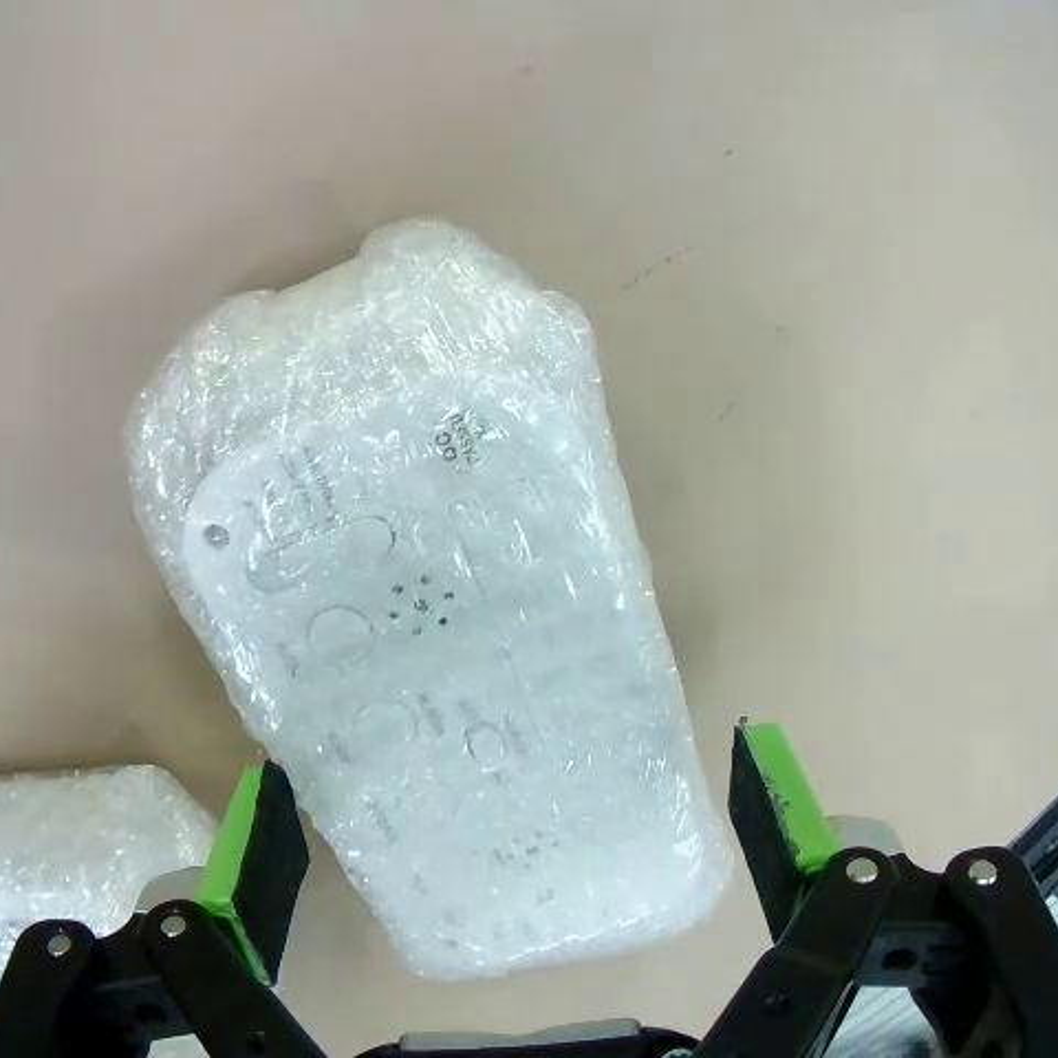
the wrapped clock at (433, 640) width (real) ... 7.8 centimeters
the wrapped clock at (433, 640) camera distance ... 13.5 centimeters
